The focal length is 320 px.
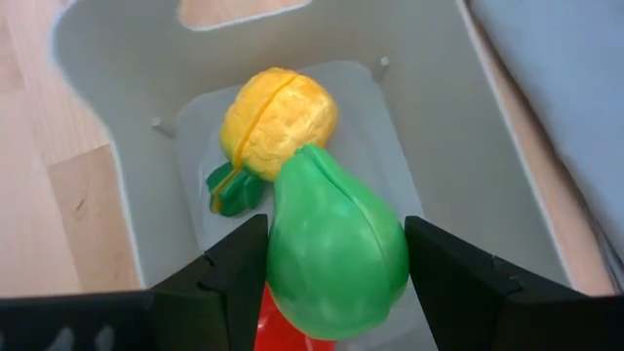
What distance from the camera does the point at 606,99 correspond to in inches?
6.83

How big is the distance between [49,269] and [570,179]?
0.29 m

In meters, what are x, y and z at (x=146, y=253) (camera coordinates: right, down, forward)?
(-0.062, 0.028, 0.117)

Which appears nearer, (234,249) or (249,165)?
(234,249)

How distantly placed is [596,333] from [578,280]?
0.17 metres

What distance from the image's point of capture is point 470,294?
0.231 ft

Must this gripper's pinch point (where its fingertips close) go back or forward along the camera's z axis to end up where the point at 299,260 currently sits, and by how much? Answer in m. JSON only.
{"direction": "back", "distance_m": 0.018}

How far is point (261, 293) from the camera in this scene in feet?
0.29

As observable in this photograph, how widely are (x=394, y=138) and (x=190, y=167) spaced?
0.11m

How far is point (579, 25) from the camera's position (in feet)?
0.59

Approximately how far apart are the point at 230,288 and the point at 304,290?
31 mm

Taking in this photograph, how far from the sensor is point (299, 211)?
0.321ft

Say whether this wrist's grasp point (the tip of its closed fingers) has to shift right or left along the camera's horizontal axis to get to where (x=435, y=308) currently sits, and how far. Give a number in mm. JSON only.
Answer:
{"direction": "right", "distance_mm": 23}

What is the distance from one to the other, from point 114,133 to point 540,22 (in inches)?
8.86

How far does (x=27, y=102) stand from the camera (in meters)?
0.18

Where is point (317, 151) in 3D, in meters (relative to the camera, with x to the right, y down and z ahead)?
(0.001, -0.009, 0.110)

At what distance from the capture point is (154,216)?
0.428 ft

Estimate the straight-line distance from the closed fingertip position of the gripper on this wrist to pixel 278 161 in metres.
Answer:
0.04

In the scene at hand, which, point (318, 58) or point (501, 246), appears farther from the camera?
point (318, 58)

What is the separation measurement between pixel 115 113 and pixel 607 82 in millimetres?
249

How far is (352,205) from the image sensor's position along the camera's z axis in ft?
0.32

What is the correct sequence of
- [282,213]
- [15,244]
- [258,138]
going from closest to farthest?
[282,213] < [258,138] < [15,244]

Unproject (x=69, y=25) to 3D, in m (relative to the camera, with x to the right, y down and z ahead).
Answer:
(-0.079, -0.050, 0.101)

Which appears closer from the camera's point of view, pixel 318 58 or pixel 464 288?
pixel 464 288

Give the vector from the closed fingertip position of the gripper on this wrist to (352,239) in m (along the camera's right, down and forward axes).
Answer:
(0.001, -0.002, -0.019)

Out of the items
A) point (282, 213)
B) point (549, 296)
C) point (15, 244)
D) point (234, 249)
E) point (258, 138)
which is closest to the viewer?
point (549, 296)

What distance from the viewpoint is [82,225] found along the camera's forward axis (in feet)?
0.55
